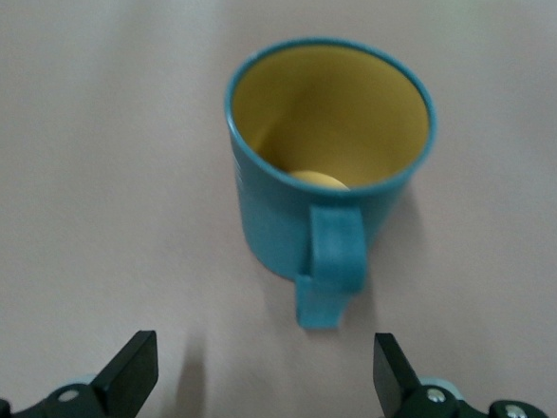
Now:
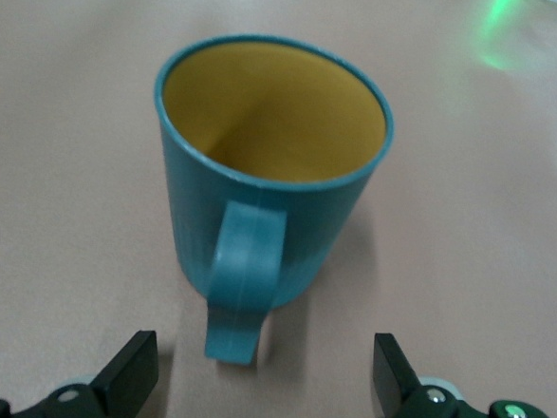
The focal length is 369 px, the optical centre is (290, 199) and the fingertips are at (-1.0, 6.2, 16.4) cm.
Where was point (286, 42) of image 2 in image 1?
[322, 41]
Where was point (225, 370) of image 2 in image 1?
[313, 335]
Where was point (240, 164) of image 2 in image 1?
[289, 157]
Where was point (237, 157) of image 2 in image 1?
[285, 149]
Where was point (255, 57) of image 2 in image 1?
[296, 60]
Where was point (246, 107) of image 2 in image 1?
[291, 106]
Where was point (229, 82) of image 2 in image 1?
[275, 89]
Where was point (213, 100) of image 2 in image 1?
[263, 107]
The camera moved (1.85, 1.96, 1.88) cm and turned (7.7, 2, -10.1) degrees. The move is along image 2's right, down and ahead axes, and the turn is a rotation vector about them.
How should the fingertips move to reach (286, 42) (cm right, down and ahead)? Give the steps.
In image 1: (322, 41)
Lens distortion: small
Without the rotation = (322, 41) rotated by (-7.7, -2, 10.1) degrees = (330, 103)
Shift in y = 103 - 42 = 61 px
Pixels from centre = 103 - 199 = -96 px
Depth = (focal length × move down - pixels from centre × move ahead) / shift = (369 × 1.96 - (-96) × 1.88) / 61 = (723.24 - (-180.48)) / 61 = 903.72 / 61 = 14.8 cm
Right of the camera = (x - centre x) × depth / focal length = (286 - 290) × 14.8 / 369 = -0.2 cm
Down from the camera = (y - centre y) × depth / focal length = (42 - 199) × 14.8 / 369 = -6.3 cm
From the fingertips = (right, down, depth) - fingertips = (-0.2, -6.3, 14.8) - (-1.0, 6.2, 16.4) = (0.8, -12.5, -1.6) cm
If I closed now, would that point be between the fingertips? no
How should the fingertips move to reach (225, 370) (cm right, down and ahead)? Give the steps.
In image 1: (313, 335)
Lens distortion: small
Without the rotation = (313, 335) rotated by (-7.7, -2, 10.1) degrees = (271, 395)
Shift in x = 271 - 225 = 46 px
Pixels from centre = 271 - 290 = -19 px
Depth = (focal length × move right - pixels from centre × move ahead) / shift = (369 × 1.85 - (-19) × 1.88) / 46 = (682.65 - (-35.72)) / 46 = 718.37 / 46 = 15.6 cm
Right of the camera = (x - centre x) × depth / focal length = (225 - 290) × 15.6 / 369 = -2.7 cm
Down from the camera = (y - centre y) × depth / focal length = (370 - 199) × 15.6 / 369 = 7.2 cm
From the fingertips = (right, down, depth) - fingertips = (-2.7, 7.2, 15.6) - (-1.0, 6.2, 16.4) = (-1.7, 1.0, -0.8) cm
If I closed now, would that point be between the fingertips? yes
